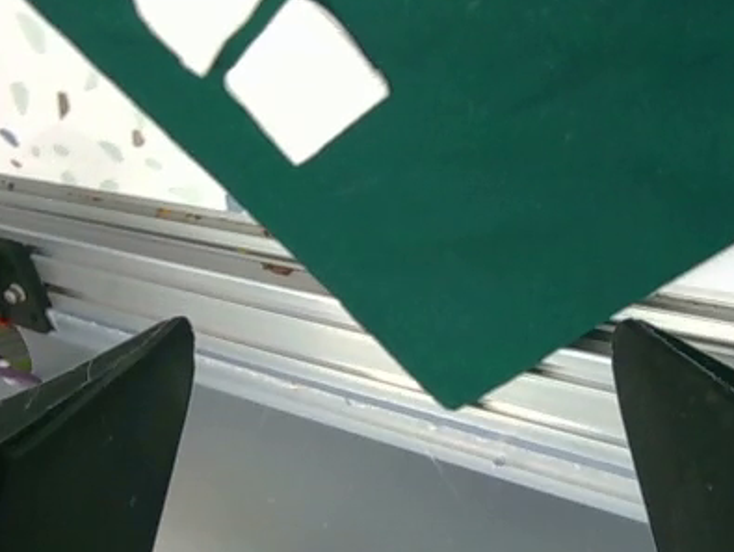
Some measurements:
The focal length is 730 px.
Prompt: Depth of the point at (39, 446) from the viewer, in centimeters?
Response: The camera is 9 cm from the point at (39, 446).

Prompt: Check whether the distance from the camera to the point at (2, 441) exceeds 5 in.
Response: No

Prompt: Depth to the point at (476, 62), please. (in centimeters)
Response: 25 cm from the camera.

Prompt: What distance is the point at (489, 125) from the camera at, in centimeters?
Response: Estimated at 26 cm.

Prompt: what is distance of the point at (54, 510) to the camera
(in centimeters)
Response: The camera is 9 cm from the point at (54, 510).

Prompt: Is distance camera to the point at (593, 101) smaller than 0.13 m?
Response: No

